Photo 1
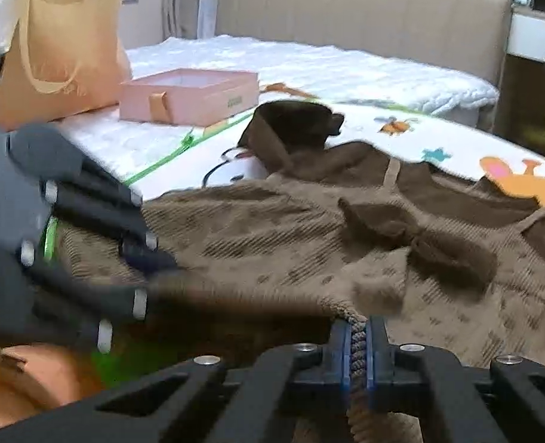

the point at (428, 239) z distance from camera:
345 millimetres
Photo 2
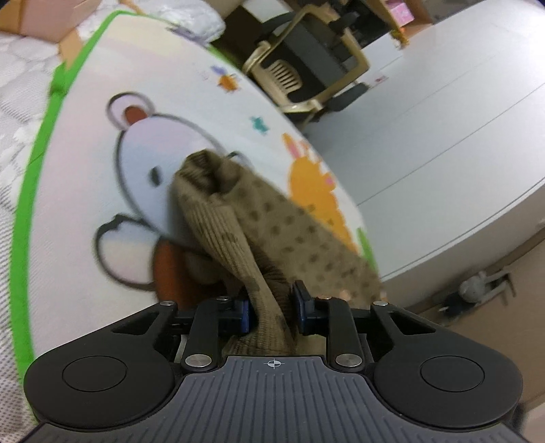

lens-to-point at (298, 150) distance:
513 millimetres
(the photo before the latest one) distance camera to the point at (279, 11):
1885 millimetres
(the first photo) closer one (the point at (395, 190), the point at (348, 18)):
the point at (395, 190)
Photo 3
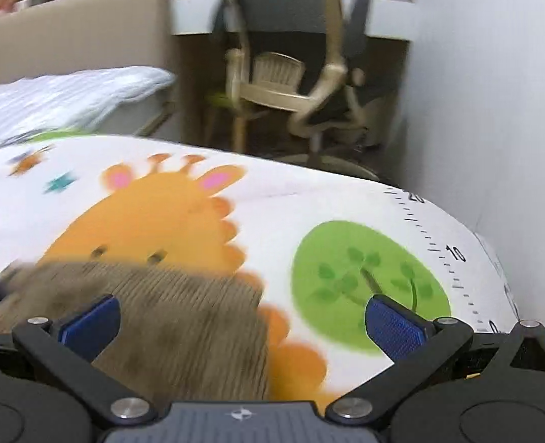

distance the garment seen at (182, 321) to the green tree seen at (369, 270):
184 millimetres
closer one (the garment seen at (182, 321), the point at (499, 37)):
the garment seen at (182, 321)
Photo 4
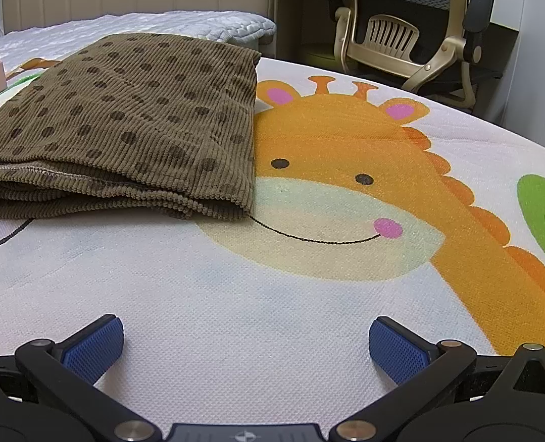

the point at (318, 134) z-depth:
304 millimetres
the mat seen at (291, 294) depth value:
175 millimetres
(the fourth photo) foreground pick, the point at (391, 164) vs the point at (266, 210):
the point at (266, 210)
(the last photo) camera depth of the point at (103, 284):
173 millimetres
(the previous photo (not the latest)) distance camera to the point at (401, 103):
1483 millimetres
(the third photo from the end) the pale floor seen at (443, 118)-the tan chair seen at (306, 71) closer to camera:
the pale floor
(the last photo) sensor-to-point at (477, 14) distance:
757 millimetres
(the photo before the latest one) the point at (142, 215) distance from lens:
374 millimetres
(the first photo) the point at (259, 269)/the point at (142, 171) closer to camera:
the point at (259, 269)
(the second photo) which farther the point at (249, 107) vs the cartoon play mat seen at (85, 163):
the point at (249, 107)
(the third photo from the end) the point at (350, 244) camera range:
507 millimetres
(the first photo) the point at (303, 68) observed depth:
1282 millimetres
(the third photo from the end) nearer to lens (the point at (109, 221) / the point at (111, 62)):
the point at (109, 221)
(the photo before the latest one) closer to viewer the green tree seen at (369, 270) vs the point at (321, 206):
the green tree seen at (369, 270)
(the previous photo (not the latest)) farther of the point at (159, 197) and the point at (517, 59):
the point at (517, 59)
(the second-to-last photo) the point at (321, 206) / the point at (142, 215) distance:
184 millimetres
